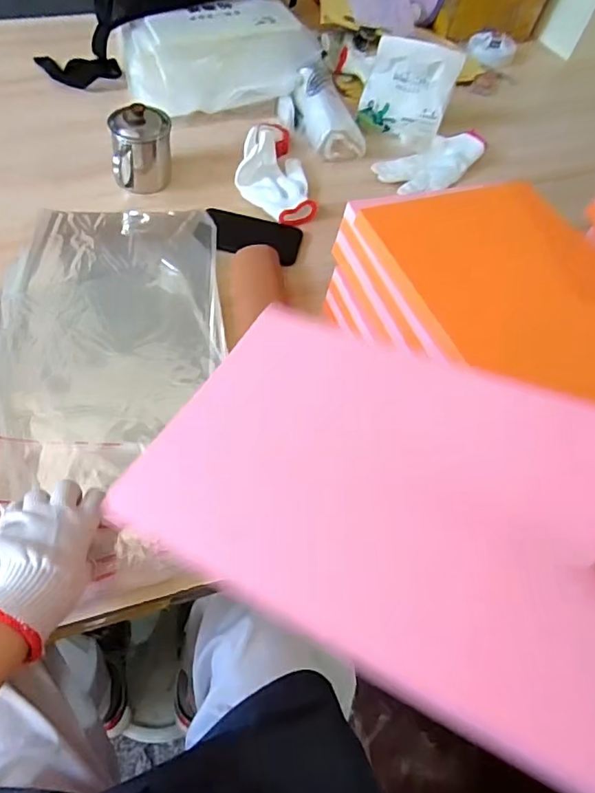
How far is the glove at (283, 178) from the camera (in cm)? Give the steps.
Opposite edges: (250, 128), (301, 225)
Physical span: about 17.0 cm
Apparent span = sqrt((301 - 250)^2 + (225 - 128)^2) = 110 px
Focal length: about 520 px
Depth = focal length * physical span / apparent span = 520 * 17.0 / 110 = 80.4 cm
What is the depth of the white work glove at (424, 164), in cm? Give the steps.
Opposite edges: (379, 181), (482, 138)
Physical span: about 18.2 cm
Apparent span = sqrt((482 - 379)^2 + (181 - 138)^2) = 112 px
Depth = focal length * physical span / apparent span = 520 * 18.2 / 112 = 84.5 cm
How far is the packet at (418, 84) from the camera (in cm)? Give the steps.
Opposite edges: (436, 43), (401, 144)
Physical span: about 17.6 cm
Apparent span = sqrt((436 - 401)^2 + (144 - 43)^2) = 107 px
Depth = focal length * physical span / apparent span = 520 * 17.6 / 107 = 85.5 cm
